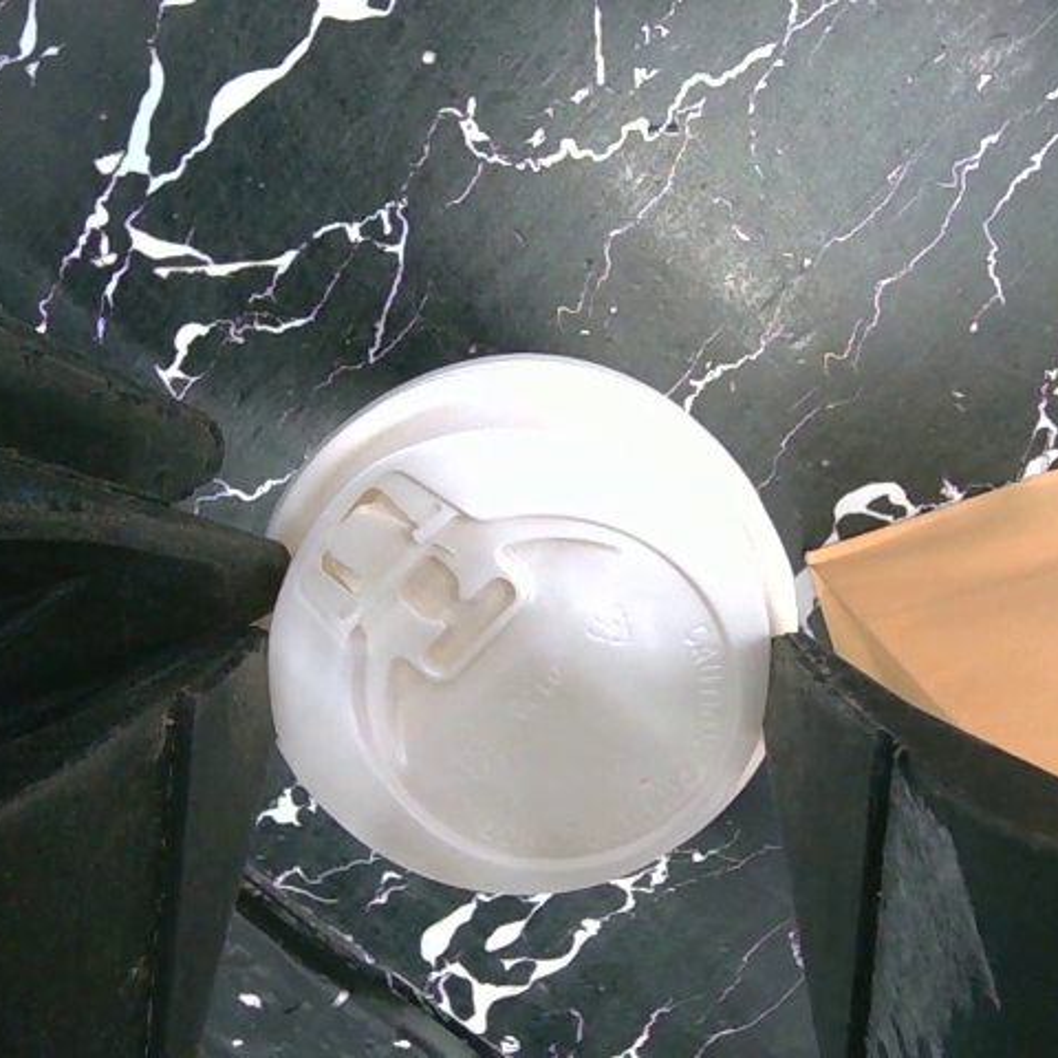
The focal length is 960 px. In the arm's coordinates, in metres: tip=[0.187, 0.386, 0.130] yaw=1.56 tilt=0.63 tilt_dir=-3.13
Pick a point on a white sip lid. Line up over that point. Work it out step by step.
White sip lid: pixel (536, 594)
Spot straight below the gripper: (517, 651)
Gap right in the picture ≈ 0.004 m
Gap up in the picture ≈ 0.012 m
Picture right, in the arm's axes = (cos(yaw), sin(yaw)) = (cos(1.56), sin(1.56)) = (0.011, 1.000)
Picture up, in the arm's axes = (-sin(yaw), cos(yaw)) = (-1.000, 0.011)
Move = gap right · picture right + gap up · picture up = 0.004 · (0.011, 1.000) + 0.012 · (-1.000, 0.011) = (-0.012, 0.004) m
Target = tip + move = (0.187, 0.386) + (-0.012, 0.004) = (0.175, 0.390) m
Distance to move = √((-0.012)² + 0.004²) = 0.013 m
Lined up to begin with (within 0.02 m)? 0.013 < 0.02, so yes
